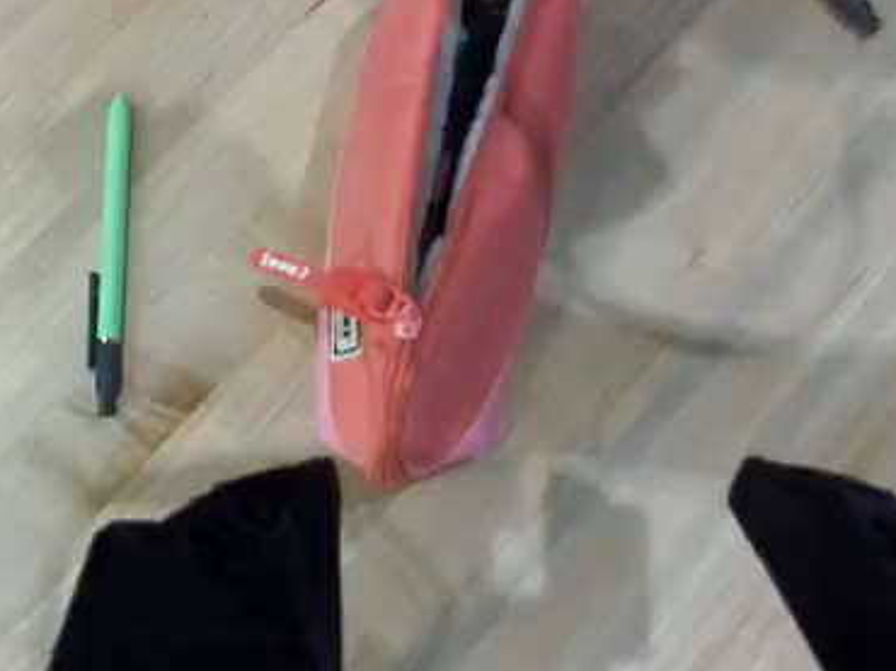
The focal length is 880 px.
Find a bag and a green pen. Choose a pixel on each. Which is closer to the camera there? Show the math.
Bag: at (422, 279), depth: about 31.5 cm
Green pen: at (110, 282), depth: about 38.5 cm
Compare the depths: 31.5 < 38.5
Closer: bag
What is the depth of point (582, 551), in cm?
38.8
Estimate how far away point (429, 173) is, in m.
0.321
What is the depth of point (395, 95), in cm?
34.0
